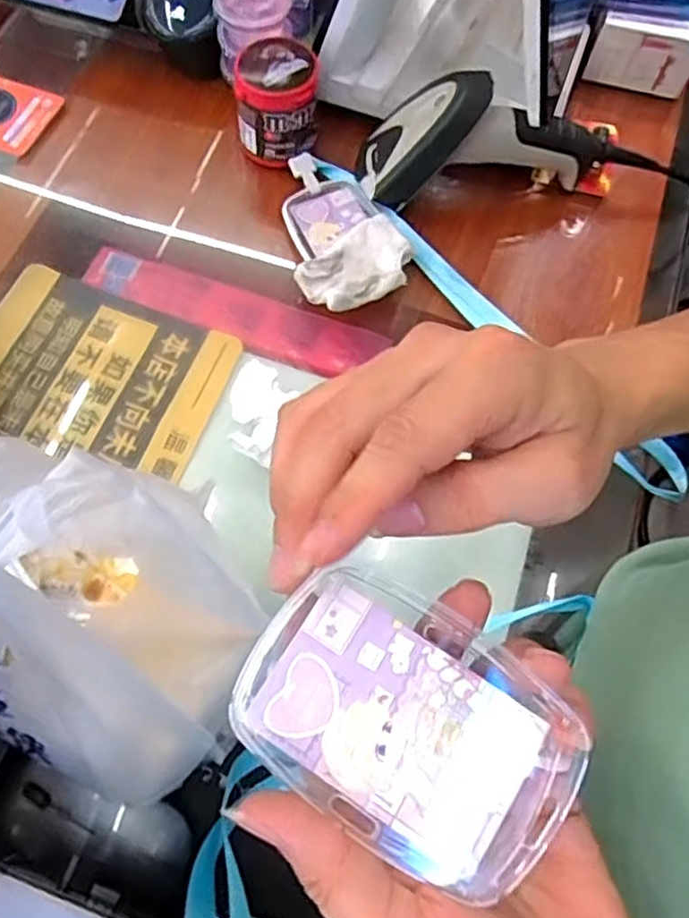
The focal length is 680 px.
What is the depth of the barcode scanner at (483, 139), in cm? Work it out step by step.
Edge pixels: (370, 192), (647, 163)
Real size ≈ 21.8 cm
Apparent size = sqrt((647 - 370)^2 + (192 - 163)^2) = 279 px
Distance from the camera = focal length * real size / apparent size = 680 * 21.8 / 279 = 53.1 cm
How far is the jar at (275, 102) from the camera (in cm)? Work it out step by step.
Edge pixels: (276, 35), (276, 168)
Real size ≈ 10.9 cm
Apparent size = 168 - 35 = 133 px
Distance from the camera = focal length * real size / apparent size = 680 * 10.9 / 133 = 55.7 cm
